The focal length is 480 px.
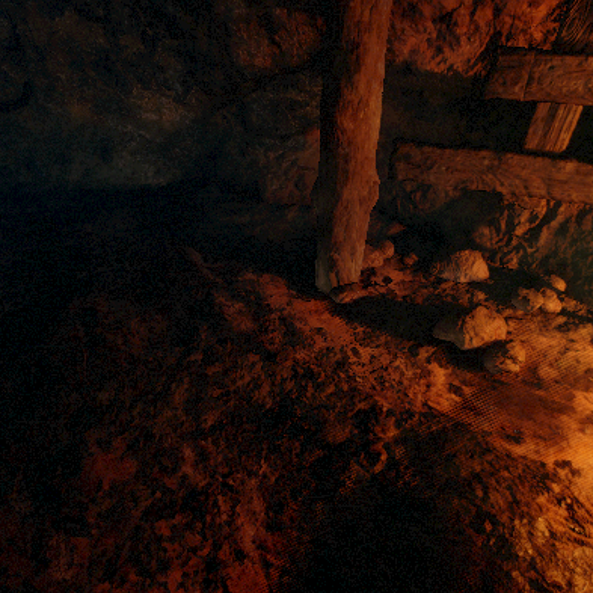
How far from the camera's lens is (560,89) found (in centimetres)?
280

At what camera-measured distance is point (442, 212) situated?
13.4 feet

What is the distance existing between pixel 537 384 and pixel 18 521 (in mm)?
2996

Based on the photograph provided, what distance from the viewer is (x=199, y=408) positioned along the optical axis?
2.85 meters

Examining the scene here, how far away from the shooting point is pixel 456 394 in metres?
3.03

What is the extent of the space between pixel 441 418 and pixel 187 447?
58.6 inches

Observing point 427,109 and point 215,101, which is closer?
point 427,109

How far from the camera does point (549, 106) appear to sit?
2.90 meters

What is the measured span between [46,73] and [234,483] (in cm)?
398

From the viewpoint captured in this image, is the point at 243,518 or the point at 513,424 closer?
the point at 243,518

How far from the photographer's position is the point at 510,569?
201 centimetres

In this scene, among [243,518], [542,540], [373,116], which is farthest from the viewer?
[373,116]

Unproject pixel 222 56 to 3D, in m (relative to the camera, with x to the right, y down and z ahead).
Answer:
(-0.58, -1.81, 3.88)

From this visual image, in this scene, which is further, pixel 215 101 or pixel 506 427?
pixel 215 101

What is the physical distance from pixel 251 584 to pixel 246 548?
0.17 meters

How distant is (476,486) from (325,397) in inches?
39.1

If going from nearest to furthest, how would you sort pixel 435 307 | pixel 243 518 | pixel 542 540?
pixel 542 540
pixel 243 518
pixel 435 307

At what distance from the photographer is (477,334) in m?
3.19

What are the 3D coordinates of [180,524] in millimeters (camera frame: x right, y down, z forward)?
(-586, 1151, 2286)

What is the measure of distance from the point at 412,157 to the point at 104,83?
2.84m

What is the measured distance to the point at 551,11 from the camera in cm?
318

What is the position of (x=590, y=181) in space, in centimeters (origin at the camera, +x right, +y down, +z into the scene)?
(168, -64, 300)

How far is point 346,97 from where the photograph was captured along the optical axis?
2.83 m
